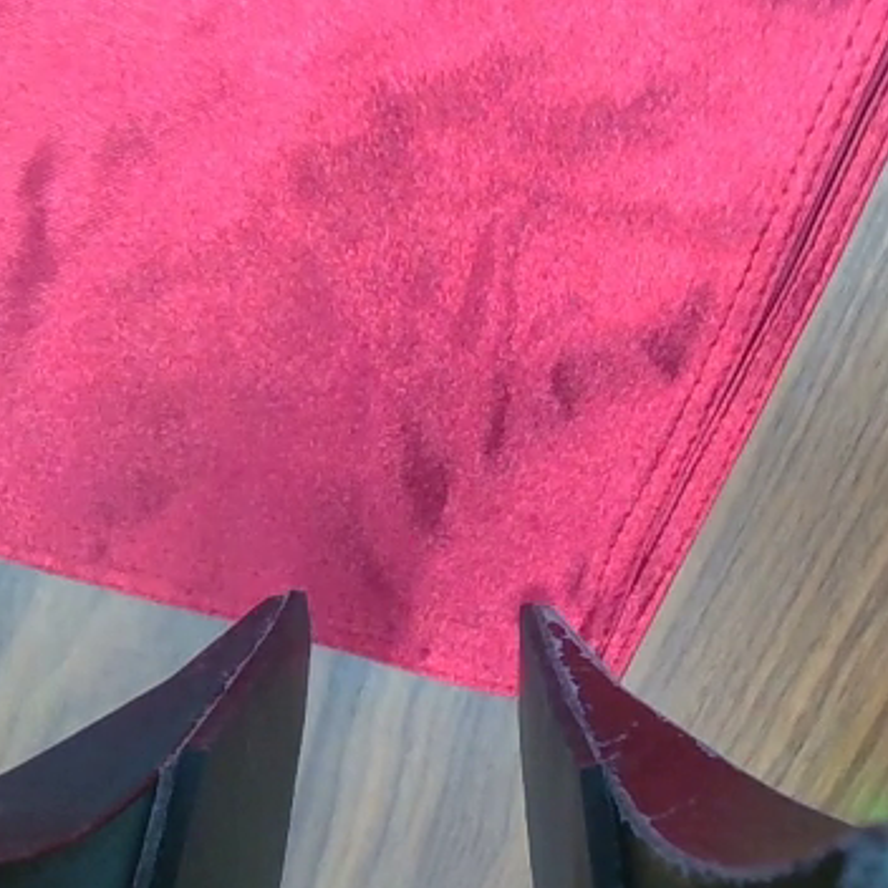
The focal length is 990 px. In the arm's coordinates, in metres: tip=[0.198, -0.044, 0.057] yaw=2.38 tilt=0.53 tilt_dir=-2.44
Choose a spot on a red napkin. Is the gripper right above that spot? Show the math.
Red napkin: at (200, 228)
Going straight down, the gripper lands at: (404, 511)
Error right in the picture ≈ -0.036 m
Error up in the picture ≈ 0.054 m
Picture right, in the arm's axes = (cos(yaw), sin(yaw)) = (cos(2.38), sin(2.38)) = (-0.724, 0.690)
Picture up, in the arm's axes = (-sin(yaw), cos(yaw)) = (-0.690, -0.724)
Move = error right × picture right + error up × picture up = -0.036 × (-0.724, 0.690) + 0.054 × (-0.690, -0.724) = (-0.011, -0.064) m
Target = tip + move = (0.198, -0.044) + (-0.011, -0.064) = (0.187, -0.108) m
Distance to move = √((-0.011)² + (-0.064)²) = 0.065 m
Lined up (within 0.02 m)? 0.065 ≥ 0.02, so no
